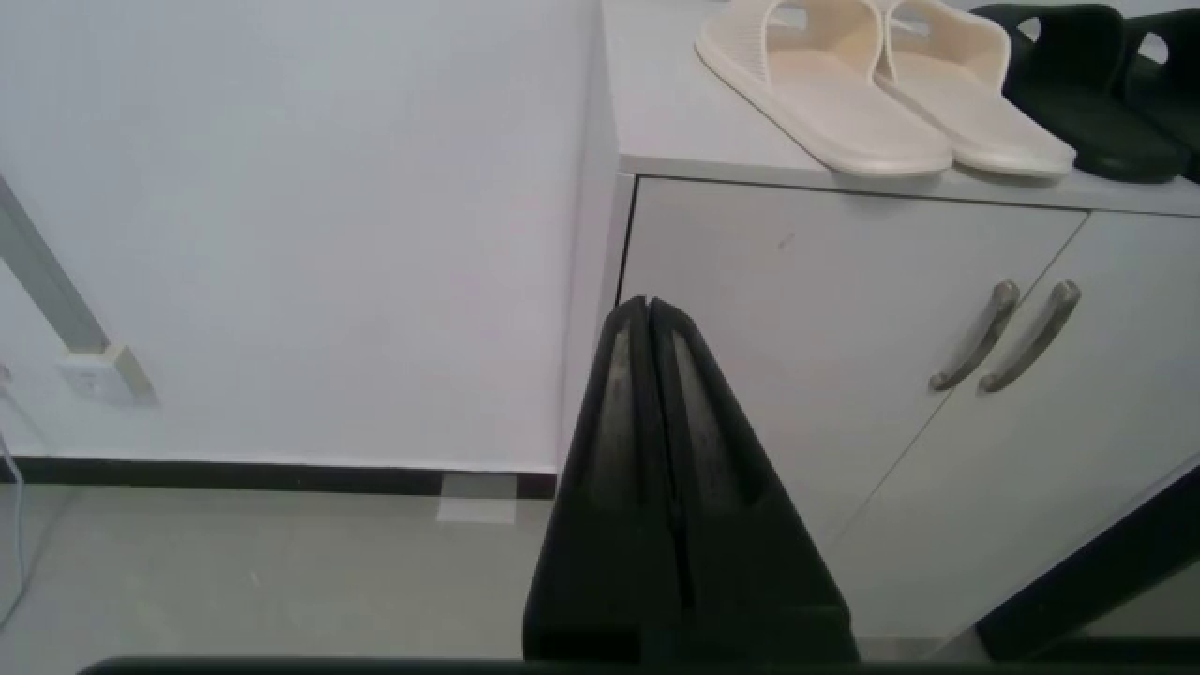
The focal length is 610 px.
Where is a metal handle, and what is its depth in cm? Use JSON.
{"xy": [1064, 297], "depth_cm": 36.9}
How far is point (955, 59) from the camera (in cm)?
39.0
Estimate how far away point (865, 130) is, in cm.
31.2
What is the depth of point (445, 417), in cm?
87.8
